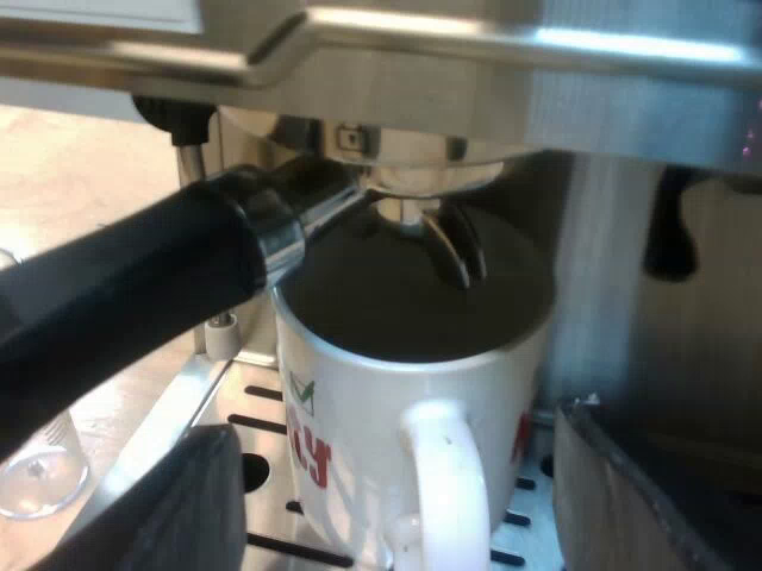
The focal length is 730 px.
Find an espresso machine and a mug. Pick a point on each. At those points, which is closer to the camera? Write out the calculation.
Espresso machine: pixel (597, 121), depth ≈ 10.0 cm
Mug: pixel (406, 449), depth ≈ 19.4 cm
Comparison: 10.0 < 19.4
Answer: espresso machine
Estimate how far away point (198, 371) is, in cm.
31.0
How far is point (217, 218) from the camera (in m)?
0.141
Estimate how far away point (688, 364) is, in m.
0.253
